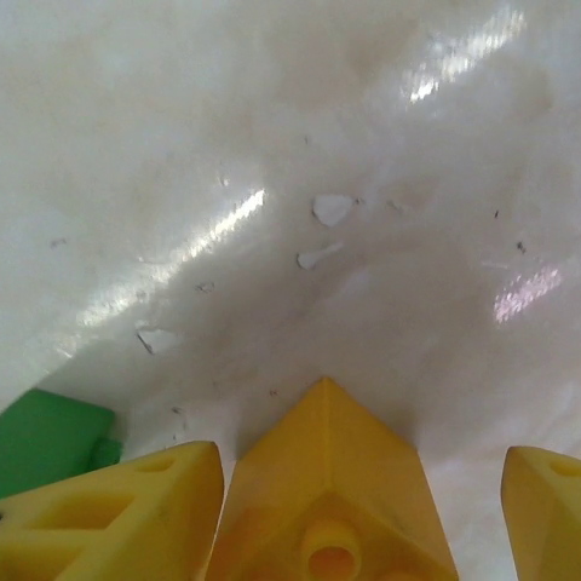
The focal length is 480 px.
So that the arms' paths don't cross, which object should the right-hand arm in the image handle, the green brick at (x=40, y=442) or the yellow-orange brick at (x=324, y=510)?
the yellow-orange brick
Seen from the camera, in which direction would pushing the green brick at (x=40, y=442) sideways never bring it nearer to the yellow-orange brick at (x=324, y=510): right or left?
left
